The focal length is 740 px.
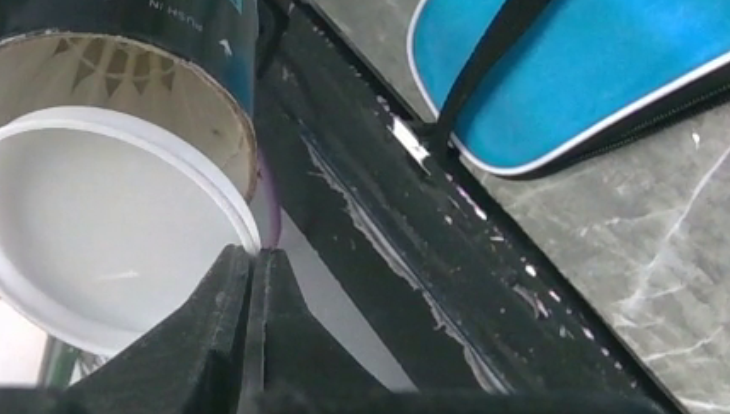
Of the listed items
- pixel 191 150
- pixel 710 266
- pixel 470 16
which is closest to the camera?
pixel 191 150

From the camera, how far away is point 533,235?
36.9 centimetres

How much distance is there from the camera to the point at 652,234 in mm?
328

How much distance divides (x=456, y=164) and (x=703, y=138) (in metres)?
0.12

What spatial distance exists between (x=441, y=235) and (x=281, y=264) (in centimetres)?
28.6

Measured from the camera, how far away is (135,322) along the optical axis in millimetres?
160

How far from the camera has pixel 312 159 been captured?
0.47 meters

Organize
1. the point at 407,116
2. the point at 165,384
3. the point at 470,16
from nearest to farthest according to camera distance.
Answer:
the point at 165,384 → the point at 470,16 → the point at 407,116

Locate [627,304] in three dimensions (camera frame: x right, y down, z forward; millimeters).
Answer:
(114, 42, 342)

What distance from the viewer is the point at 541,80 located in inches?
12.92

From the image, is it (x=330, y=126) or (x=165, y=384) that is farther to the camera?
(x=330, y=126)

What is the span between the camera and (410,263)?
428 mm

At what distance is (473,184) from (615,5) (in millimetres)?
119

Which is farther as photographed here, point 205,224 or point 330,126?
point 330,126

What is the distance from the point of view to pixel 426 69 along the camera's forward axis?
0.37 m

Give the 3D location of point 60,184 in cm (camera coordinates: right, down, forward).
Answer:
(-6.2, -0.4, 14.4)

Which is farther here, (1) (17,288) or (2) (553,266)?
(2) (553,266)

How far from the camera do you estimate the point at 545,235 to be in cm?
36.5

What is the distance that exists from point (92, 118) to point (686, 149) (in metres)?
0.25

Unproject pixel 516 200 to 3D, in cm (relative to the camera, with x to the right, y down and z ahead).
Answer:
(7.3, -0.4, 37.2)

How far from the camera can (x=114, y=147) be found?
0.14 meters

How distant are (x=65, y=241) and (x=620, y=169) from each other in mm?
249
